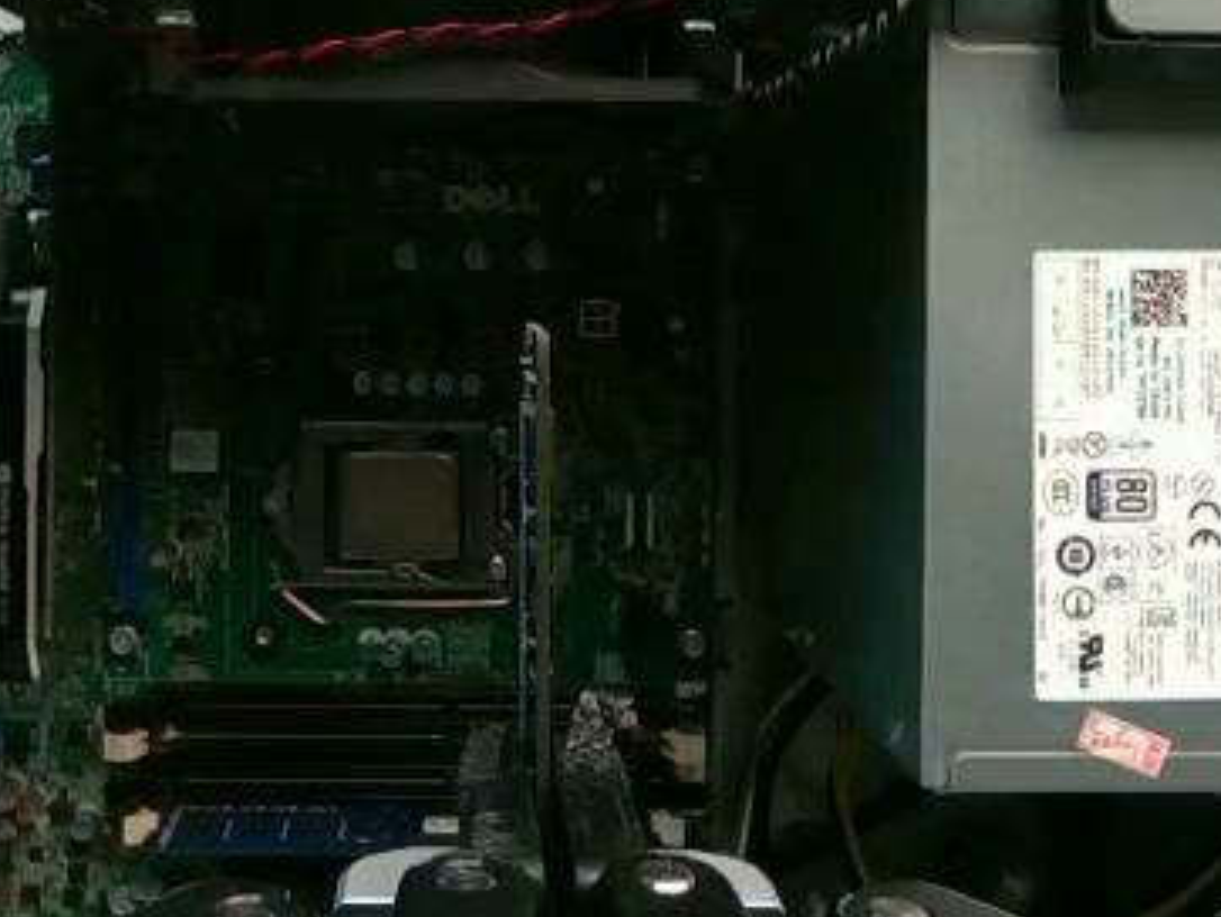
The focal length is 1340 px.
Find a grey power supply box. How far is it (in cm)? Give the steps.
Location: (1134, 412)
Edges: (1065, 96), (1065, 787)
Size in the image = 787 - 96 = 691 px
True size ≈ 11.9 cm
Distance from the camera = focal length × true size / size in the image = 1340 × 11.9 / 691 = 23.1 cm
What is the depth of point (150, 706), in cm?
36.4
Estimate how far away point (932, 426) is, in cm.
22.9
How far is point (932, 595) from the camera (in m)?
0.229
